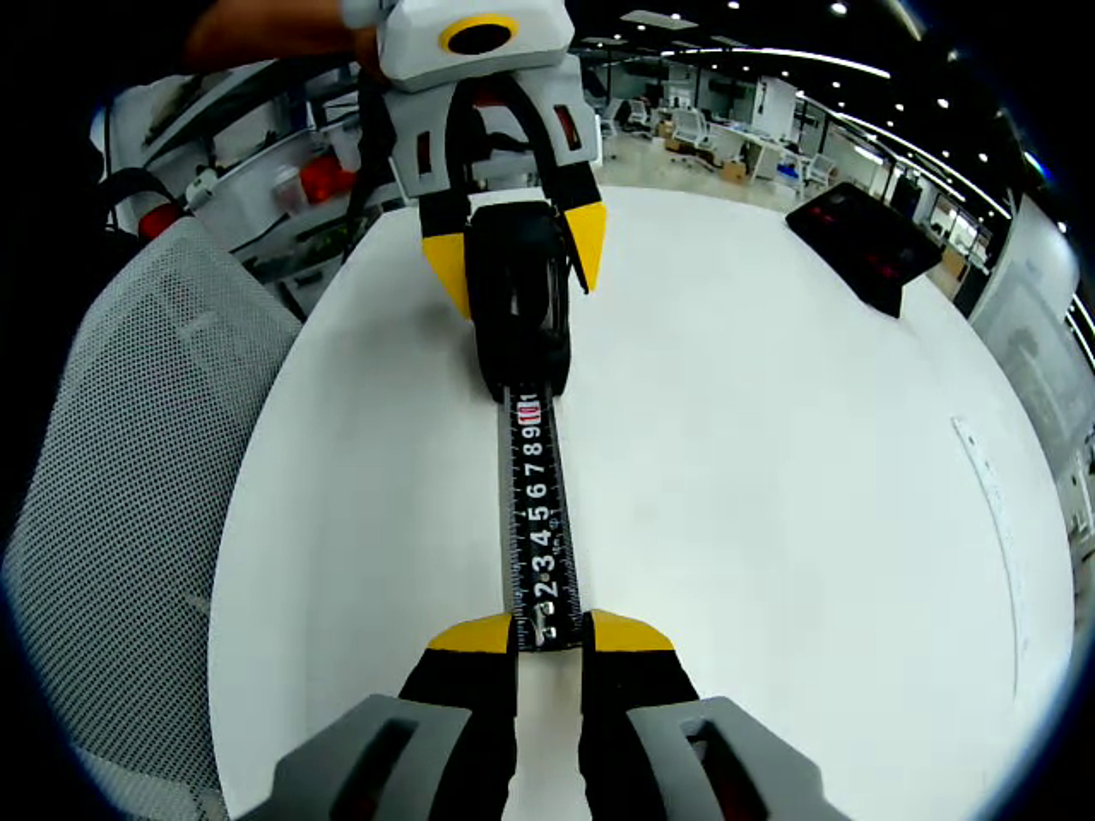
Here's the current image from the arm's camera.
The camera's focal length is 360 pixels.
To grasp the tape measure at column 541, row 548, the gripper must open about 23 mm.
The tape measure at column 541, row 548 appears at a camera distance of 131 mm.
